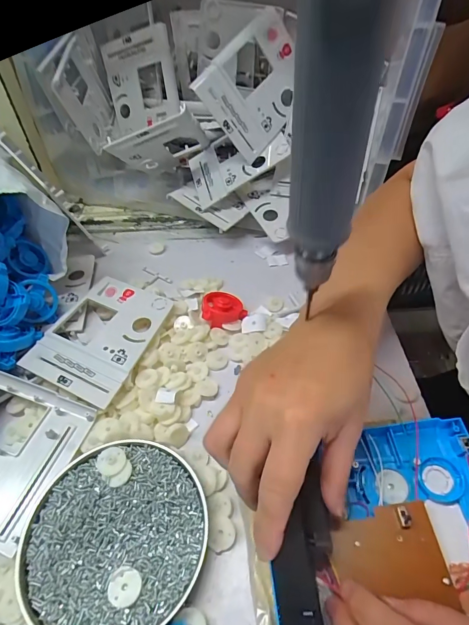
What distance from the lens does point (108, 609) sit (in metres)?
0.252

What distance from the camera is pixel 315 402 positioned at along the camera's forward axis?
0.678 ft

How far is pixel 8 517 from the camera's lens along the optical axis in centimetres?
29.0

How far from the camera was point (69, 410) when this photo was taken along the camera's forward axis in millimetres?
342

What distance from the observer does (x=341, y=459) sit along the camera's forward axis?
0.230 m

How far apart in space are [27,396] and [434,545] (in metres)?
0.354

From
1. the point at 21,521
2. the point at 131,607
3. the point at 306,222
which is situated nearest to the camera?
the point at 306,222

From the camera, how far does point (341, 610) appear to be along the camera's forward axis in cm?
21.2

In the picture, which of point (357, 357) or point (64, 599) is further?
point (64, 599)

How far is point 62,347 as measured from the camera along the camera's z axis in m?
0.388

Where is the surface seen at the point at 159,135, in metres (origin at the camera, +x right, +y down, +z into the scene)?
(-0.101, -0.236, 0.491)

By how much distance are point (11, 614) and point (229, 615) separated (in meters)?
0.152

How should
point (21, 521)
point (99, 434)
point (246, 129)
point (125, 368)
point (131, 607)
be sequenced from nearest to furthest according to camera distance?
point (131, 607), point (21, 521), point (99, 434), point (125, 368), point (246, 129)

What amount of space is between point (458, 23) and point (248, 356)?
589 mm

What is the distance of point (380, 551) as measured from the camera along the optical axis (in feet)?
0.798

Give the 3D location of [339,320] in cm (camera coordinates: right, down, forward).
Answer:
(6.9, 0.5, 24.1)

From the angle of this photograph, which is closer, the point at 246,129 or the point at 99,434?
the point at 99,434

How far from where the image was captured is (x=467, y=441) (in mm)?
270

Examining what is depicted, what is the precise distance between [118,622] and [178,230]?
1.542ft

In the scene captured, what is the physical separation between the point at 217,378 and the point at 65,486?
16.6 cm

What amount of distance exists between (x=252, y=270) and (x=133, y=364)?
0.725ft

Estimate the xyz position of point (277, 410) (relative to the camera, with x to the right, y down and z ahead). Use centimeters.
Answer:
(2.4, 5.6, 20.8)

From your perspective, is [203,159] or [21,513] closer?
[21,513]
